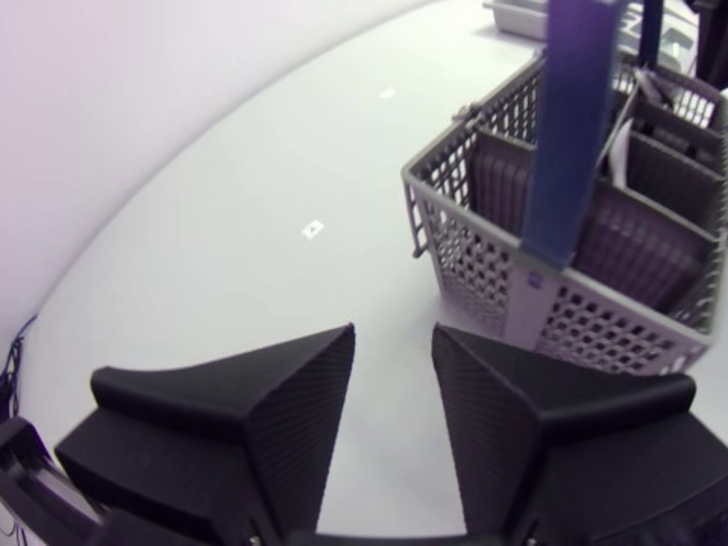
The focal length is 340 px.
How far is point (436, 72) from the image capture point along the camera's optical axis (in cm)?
41.7

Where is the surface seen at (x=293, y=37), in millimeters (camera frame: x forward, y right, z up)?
(532, -145, 442)

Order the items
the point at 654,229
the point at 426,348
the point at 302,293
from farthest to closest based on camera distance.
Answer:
the point at 302,293, the point at 426,348, the point at 654,229

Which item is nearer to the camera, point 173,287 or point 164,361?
point 164,361

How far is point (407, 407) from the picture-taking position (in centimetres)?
20.6

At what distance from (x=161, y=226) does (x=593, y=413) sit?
1.573 feet

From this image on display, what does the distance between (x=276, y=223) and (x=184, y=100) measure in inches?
14.04

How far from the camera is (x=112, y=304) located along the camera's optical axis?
0.35 m

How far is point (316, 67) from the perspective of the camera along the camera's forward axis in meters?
0.54

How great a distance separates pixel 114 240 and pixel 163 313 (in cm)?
23.4

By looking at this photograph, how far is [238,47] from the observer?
1.573 ft

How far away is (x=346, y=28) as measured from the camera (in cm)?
58.4

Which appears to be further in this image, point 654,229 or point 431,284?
point 431,284

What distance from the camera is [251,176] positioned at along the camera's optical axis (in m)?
0.39

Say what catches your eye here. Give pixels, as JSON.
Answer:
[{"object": "basket", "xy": [589, 260]}]

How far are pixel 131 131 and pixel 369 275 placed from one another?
0.48m

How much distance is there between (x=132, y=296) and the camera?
0.35m

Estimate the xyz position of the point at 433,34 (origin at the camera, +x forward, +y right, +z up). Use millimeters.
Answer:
(505, 117, 432)
